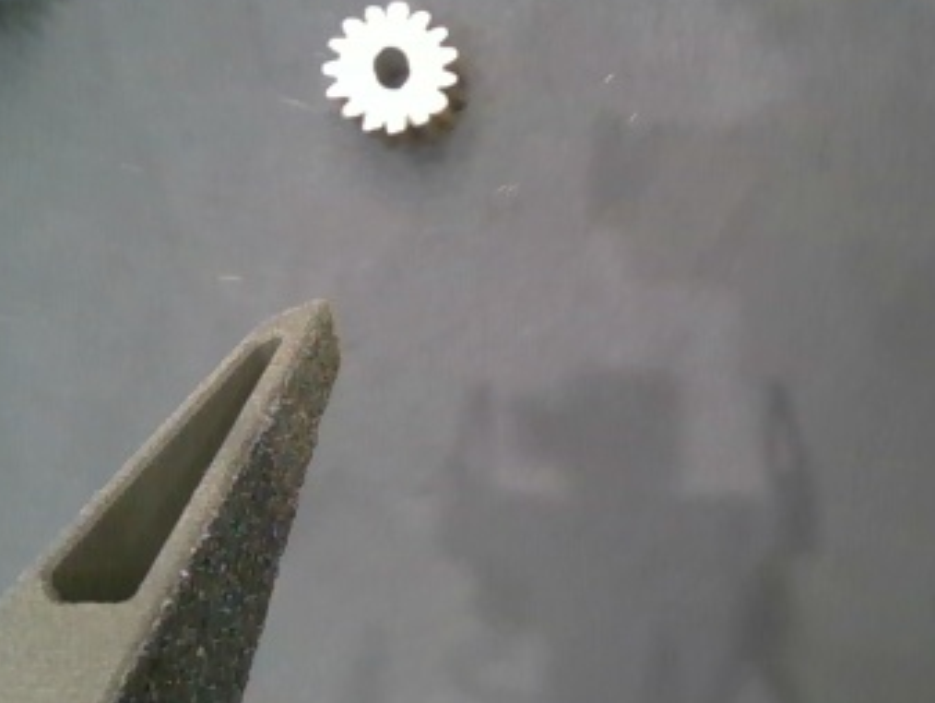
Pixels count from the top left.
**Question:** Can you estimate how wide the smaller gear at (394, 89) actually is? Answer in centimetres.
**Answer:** 4.2 cm

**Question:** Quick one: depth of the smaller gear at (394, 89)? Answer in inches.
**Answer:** 12.0 in

